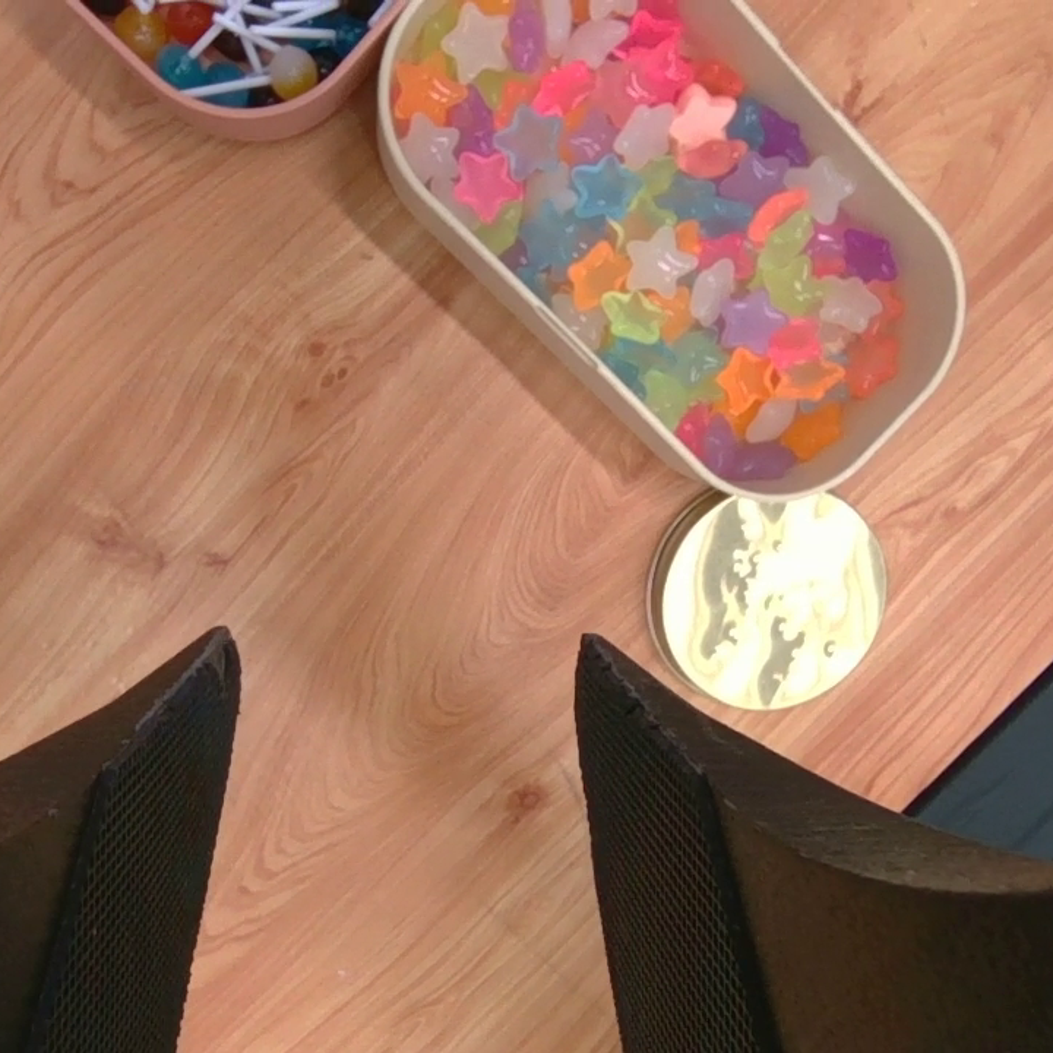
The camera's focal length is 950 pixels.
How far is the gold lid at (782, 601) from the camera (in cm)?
34.5
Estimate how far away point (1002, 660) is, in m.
0.357
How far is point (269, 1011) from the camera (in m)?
0.356
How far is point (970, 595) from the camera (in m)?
0.351
